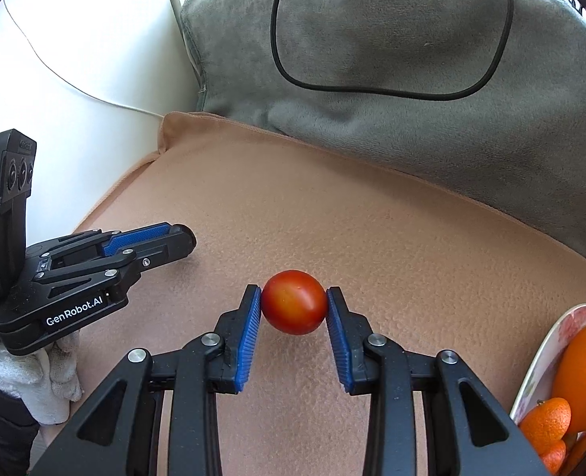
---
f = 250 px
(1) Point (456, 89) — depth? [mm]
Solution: About 108 mm
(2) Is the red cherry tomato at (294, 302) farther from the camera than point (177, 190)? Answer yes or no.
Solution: No
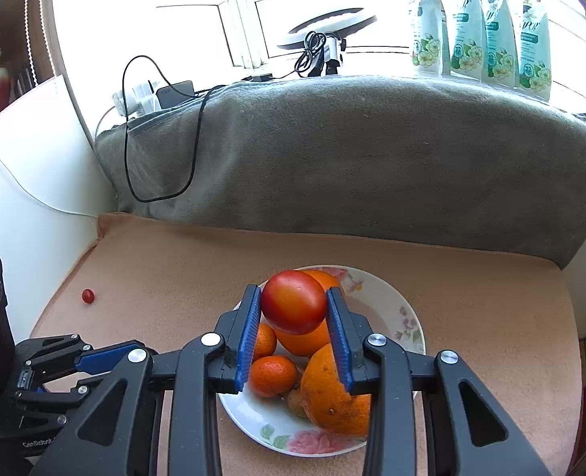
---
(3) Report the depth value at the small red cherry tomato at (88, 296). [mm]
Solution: About 304 mm
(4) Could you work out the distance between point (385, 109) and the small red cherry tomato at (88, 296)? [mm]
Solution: About 490 mm
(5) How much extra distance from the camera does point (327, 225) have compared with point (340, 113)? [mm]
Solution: About 101 mm
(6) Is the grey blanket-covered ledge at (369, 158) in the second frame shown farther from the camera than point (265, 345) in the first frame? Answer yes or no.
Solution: Yes
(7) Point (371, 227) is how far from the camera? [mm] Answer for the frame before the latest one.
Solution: About 177 mm
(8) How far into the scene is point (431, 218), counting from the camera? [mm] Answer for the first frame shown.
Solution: About 169 mm
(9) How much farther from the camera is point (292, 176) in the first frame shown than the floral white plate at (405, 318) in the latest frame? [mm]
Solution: 32 mm
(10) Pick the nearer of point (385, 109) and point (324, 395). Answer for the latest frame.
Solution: Point (324, 395)
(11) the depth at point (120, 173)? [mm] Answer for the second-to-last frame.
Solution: About 270 mm
